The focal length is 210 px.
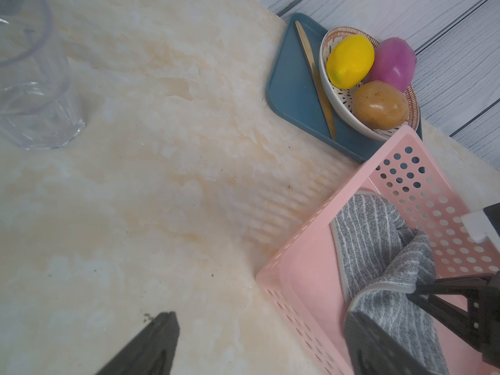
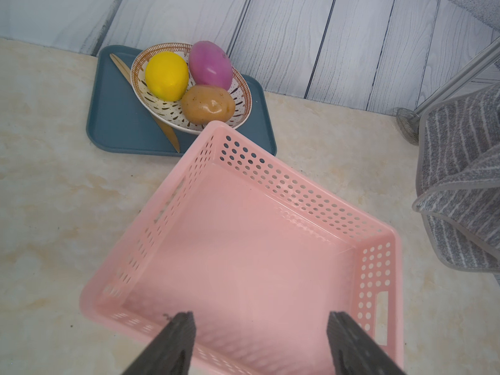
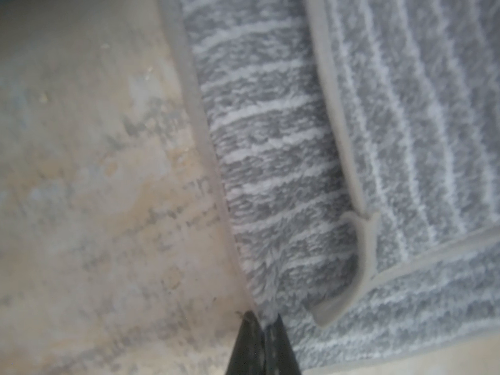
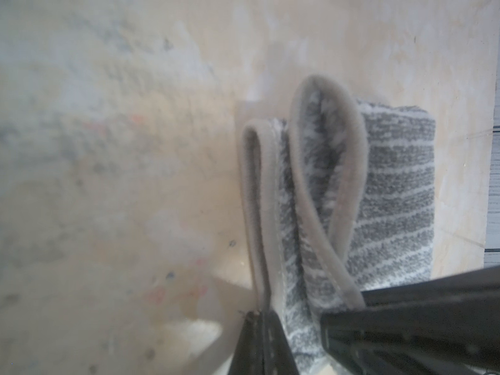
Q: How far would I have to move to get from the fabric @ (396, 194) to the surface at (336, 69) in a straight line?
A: Roughly 0.069 metres in a straight line.
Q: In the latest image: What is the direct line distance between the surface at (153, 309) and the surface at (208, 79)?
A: Approximately 0.073 metres.
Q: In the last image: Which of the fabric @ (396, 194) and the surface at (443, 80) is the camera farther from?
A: The surface at (443, 80) is further away.
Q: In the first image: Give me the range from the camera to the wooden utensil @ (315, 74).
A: The wooden utensil @ (315, 74) sits about 0.338 metres away.
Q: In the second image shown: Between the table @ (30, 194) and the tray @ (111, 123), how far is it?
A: Estimated: 0.133 metres.
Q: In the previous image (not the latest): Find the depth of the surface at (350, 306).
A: 0.085 metres.
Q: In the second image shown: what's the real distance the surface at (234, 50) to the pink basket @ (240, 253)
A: Around 0.386 metres, point to point.
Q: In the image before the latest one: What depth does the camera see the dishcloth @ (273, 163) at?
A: Its depth is about 0.081 metres.
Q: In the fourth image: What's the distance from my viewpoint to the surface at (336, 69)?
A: Roughly 0.109 metres.
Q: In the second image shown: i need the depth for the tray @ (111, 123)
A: The camera is 0.324 metres from the tray @ (111, 123).
